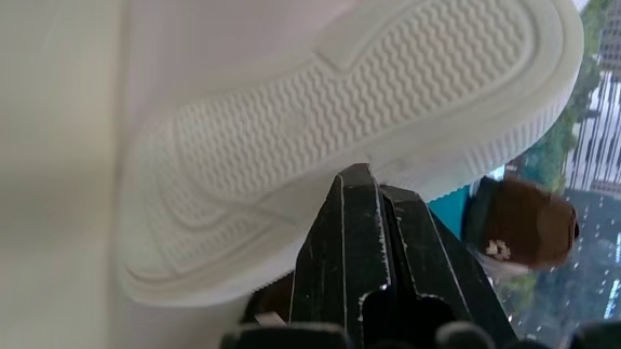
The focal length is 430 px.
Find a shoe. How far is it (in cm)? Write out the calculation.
Location: (443, 76)
Opposite edges: (116, 260), (571, 2)
Apparent size = √((571 − 116)² + (260 − 2)²) = 523 px
Physical size ≈ 13.7 cm
Distance = focal length × physical size ÷ apparent size = 430 × 13.7 ÷ 523 = 11.3 cm
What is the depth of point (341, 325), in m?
0.06
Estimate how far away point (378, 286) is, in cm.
6.2
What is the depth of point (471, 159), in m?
0.11
